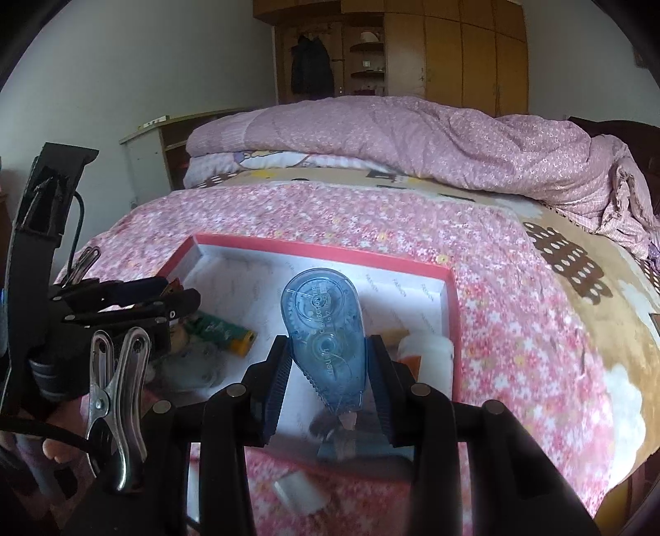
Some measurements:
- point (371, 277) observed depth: 23.4 cm
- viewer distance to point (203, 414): 6.3 cm
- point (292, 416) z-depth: 15.9 cm
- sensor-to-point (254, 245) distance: 25.0 cm
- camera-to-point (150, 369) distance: 15.8 cm
